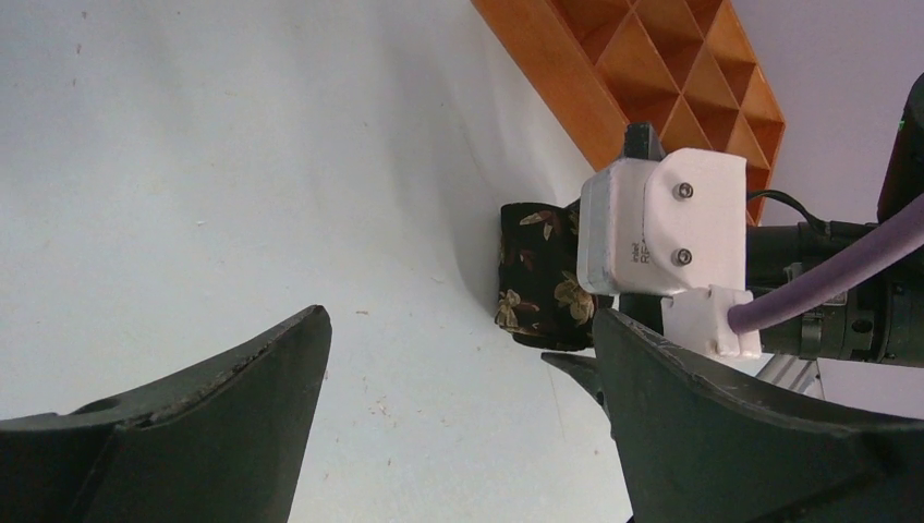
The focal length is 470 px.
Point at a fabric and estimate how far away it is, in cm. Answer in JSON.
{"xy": [547, 309], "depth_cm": 26.6}
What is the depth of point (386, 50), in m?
0.28
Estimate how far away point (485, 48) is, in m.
0.33
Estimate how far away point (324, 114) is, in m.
0.25
